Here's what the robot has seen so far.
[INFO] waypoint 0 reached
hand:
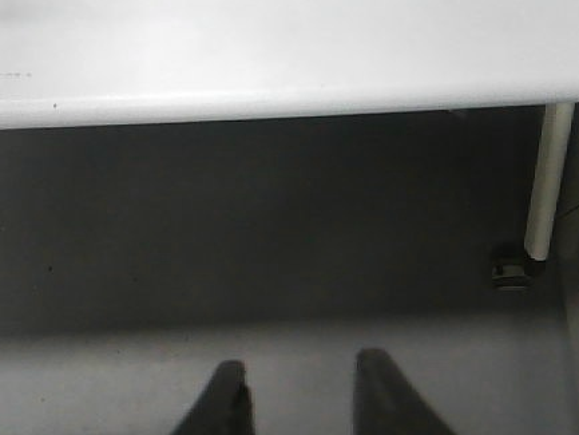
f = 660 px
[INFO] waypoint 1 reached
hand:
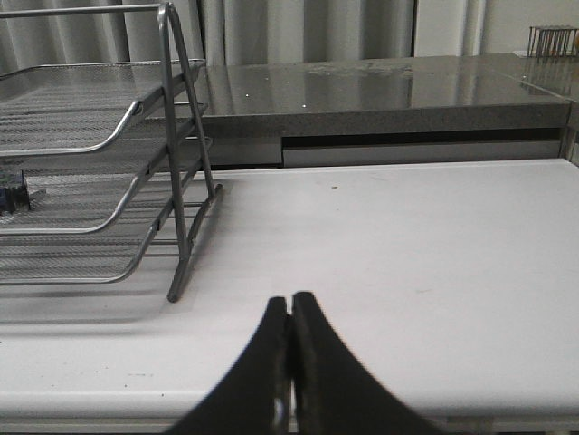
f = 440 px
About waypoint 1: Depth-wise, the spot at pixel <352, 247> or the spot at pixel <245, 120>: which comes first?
the spot at pixel <352, 247>
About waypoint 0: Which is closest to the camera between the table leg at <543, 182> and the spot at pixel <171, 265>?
the table leg at <543, 182>
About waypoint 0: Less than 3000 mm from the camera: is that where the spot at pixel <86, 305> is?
yes
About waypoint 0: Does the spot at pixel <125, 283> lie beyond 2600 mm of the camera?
no
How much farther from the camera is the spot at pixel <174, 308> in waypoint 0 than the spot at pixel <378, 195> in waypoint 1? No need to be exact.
435 mm
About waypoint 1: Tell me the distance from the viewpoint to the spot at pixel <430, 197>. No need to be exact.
about 625 mm
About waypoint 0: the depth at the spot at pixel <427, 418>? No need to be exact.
about 89 mm
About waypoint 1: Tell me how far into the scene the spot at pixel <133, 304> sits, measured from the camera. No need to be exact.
about 439 mm
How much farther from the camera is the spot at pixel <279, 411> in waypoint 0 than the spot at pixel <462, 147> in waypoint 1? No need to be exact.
310 mm
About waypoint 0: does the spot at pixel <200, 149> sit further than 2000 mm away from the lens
no
